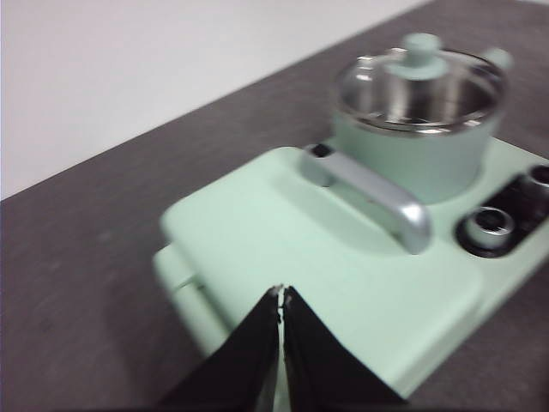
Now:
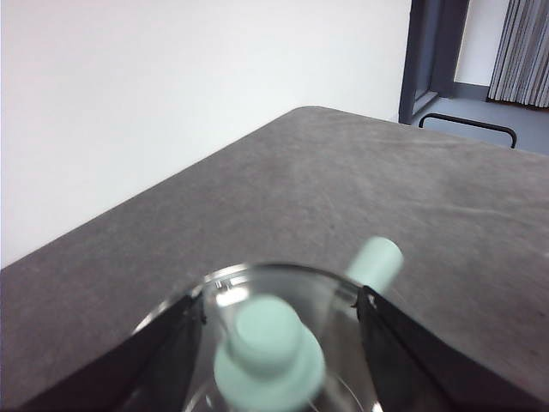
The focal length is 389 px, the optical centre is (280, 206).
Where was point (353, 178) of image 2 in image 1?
[491, 47]
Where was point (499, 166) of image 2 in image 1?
out of view
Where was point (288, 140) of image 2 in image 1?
[434, 19]
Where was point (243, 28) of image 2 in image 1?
out of view
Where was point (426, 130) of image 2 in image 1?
out of view
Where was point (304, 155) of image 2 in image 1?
[447, 30]
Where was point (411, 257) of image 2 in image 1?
[530, 99]
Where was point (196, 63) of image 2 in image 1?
out of view
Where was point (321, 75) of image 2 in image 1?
out of view
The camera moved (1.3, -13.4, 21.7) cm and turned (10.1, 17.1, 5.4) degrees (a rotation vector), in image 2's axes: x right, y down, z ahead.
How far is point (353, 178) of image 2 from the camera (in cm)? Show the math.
Match in image 1: (491, 47)
Lens distortion: small
With the camera's turn undone = (491, 47) rotated by (-10.1, -17.1, -5.4) degrees = (341, 123)
Disparity in y = 123 - 178 = -55 px
Pixels from centre = 123 - 206 = -83 px
Depth = (focal length * move down - pixels from centre * move ahead) / disparity = (389 * (-13.4) - (-83) * 21.7) / (-55) = (-5212.6 - (-1801.1)) / (-55) = -3411.5 / (-55) = 62.0 cm
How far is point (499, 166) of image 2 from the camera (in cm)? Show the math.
Match in image 1: out of view, so can't triangulate
Depth: about 63.8 cm
